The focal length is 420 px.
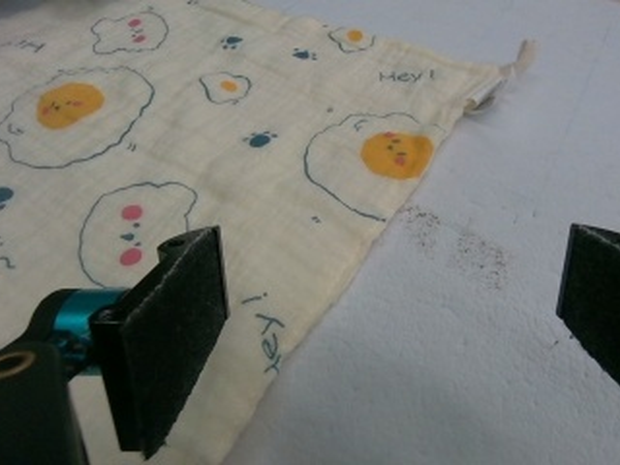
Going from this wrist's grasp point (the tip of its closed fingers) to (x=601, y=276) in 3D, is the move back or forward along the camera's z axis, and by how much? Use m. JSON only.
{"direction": "back", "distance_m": 0.030}

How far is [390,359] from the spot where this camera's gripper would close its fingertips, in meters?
0.045

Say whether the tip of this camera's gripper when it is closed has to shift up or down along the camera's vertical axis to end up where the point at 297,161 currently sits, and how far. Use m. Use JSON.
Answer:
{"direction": "up", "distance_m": 0.042}

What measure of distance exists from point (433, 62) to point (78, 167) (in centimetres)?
20.5

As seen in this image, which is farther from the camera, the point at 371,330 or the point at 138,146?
the point at 138,146

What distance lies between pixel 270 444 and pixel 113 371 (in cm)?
7.5

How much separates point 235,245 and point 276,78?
122 millimetres

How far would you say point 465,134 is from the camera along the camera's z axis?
0.212m

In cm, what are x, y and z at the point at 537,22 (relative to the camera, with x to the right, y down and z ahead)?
(16.5, -15.3, 29.0)

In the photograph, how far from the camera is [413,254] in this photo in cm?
16.6

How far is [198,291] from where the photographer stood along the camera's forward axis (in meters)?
0.093

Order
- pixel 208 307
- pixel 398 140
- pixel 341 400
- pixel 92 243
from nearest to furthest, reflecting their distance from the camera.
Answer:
pixel 208 307 < pixel 341 400 < pixel 92 243 < pixel 398 140

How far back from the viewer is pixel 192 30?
287mm

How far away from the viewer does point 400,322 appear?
5.80 inches

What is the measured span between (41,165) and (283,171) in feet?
0.370

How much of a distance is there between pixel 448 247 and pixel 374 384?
0.065m

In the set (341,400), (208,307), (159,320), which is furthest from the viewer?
(341,400)

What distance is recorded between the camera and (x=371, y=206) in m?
0.183

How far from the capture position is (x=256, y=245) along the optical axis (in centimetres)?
17.2

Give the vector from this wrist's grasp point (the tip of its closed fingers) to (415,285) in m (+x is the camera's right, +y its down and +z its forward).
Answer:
(0.021, 0.012, 0.045)

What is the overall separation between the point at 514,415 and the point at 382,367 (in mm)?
43

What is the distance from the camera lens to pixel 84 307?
0.075 m

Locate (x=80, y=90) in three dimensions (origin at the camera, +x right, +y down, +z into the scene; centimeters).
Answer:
(-12.7, -7.9, 24.5)

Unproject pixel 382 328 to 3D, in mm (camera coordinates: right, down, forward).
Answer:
(26, 34, 146)

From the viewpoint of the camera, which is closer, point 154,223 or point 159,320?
point 159,320

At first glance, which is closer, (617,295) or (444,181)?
(617,295)

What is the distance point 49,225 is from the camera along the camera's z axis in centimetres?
18.2
